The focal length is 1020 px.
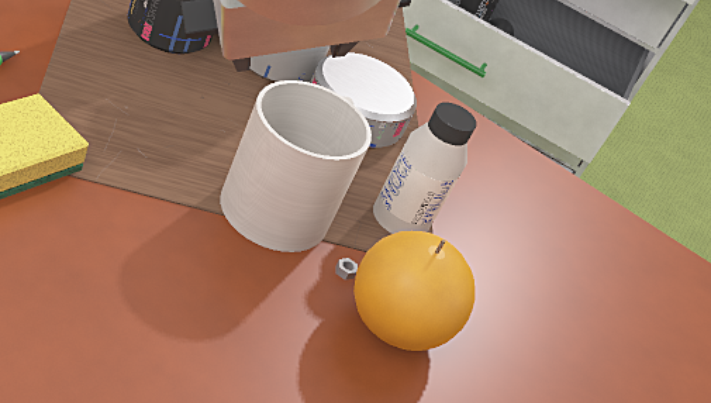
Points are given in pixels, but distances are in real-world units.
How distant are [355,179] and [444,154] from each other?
9.6 cm

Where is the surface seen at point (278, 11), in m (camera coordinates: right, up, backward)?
(-0.025, 0.061, -0.328)

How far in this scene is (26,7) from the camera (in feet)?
2.540

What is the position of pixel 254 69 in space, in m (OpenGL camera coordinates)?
(-0.081, 0.105, -0.809)

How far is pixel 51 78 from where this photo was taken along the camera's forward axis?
72.1cm

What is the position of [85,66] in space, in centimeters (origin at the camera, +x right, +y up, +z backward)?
(-20.0, 10.0, -74.5)

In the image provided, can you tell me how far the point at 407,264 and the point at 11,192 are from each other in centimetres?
24.7

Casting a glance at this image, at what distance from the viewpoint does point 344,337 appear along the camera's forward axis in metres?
0.643

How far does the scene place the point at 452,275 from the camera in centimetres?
61.9

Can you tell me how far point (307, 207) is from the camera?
0.654m

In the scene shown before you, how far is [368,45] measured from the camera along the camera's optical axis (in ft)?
3.006

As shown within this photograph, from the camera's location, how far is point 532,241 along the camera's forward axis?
2.596 feet

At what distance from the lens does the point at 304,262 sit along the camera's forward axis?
2.230 feet

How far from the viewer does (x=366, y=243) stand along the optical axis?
2.349ft
